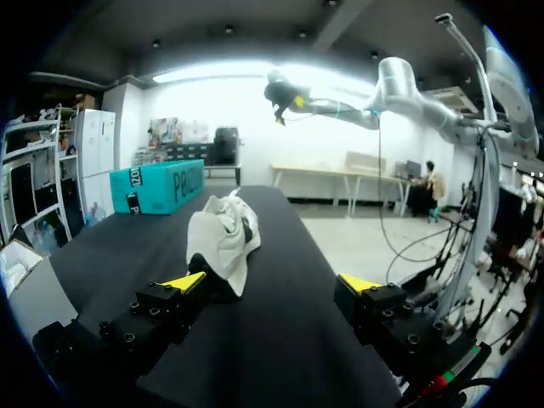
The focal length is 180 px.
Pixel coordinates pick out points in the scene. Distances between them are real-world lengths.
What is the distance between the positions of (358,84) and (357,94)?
1.596 feet

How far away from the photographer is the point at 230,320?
0.618ft

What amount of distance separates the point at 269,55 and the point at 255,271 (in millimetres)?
3160

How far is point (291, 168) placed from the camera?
2701 millimetres

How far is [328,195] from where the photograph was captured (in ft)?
11.31

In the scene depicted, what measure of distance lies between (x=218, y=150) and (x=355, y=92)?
2.97 meters

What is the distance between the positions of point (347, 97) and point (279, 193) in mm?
3264

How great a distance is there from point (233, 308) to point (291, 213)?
430 millimetres

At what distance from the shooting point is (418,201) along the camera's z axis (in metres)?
3.13

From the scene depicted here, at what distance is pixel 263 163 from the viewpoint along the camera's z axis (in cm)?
310.9

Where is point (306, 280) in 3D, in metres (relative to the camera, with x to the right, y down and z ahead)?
(0.055, 0.119, 0.275)

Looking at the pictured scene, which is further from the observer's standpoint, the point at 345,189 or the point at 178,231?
the point at 345,189

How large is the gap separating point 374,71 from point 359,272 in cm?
345.6

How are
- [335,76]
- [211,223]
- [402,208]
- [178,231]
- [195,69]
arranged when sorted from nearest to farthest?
[211,223] → [178,231] → [195,69] → [335,76] → [402,208]

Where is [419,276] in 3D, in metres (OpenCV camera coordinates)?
(0.803, 0.373, 0.685)

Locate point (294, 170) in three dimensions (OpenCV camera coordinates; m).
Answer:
(0.337, -0.586, 2.715)

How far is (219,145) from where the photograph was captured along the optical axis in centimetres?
267.0

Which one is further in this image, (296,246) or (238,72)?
(238,72)

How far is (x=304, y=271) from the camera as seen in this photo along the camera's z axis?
0.983ft

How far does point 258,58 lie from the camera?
2.13 metres

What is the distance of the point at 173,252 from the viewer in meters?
0.32

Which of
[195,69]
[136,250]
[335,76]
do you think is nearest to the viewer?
[136,250]

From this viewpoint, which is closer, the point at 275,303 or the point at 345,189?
the point at 275,303
